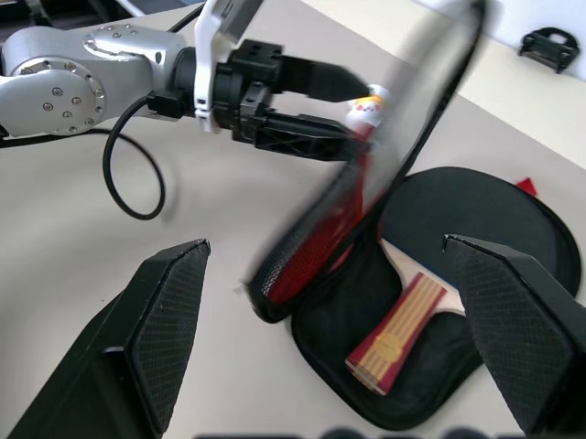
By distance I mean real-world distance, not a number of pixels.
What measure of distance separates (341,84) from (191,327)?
24.8 centimetres

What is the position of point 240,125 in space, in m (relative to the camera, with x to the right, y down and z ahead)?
(-0.031, -0.062, 0.237)

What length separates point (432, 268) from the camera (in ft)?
1.001

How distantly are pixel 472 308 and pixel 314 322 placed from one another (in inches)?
7.53

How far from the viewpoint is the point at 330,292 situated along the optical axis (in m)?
0.286

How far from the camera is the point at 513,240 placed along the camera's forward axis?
1.073 ft

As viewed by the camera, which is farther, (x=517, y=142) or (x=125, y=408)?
(x=517, y=142)

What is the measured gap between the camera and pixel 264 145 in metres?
0.242

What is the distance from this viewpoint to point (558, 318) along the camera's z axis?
2.49 inches

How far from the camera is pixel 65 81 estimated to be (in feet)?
0.725

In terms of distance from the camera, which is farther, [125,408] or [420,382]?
[420,382]

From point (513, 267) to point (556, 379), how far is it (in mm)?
23

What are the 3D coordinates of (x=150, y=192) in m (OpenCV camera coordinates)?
(-0.134, -0.026, 0.350)

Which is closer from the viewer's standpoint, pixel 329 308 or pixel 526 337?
pixel 526 337

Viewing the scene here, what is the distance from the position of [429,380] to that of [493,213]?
0.182 meters

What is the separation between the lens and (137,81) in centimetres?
24.0

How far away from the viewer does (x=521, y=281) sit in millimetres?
73

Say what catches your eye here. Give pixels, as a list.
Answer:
- table tennis paddle [463, 214]
- small white ball charm [369, 111]
